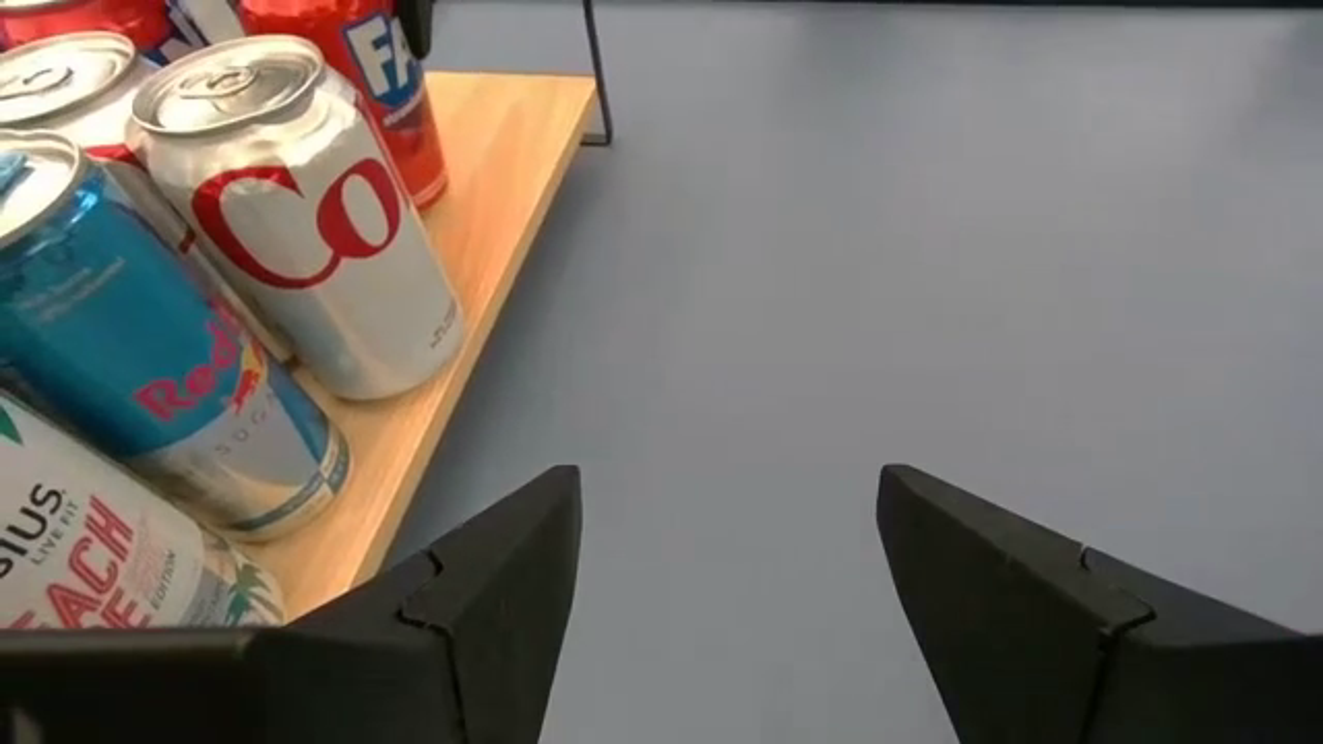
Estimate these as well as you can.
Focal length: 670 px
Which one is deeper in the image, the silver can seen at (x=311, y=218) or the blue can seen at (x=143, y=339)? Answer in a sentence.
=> When the blue can seen at (x=143, y=339) and the silver can seen at (x=311, y=218) are compared by camera distance, the farther is the silver can.
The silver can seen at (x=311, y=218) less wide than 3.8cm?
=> no
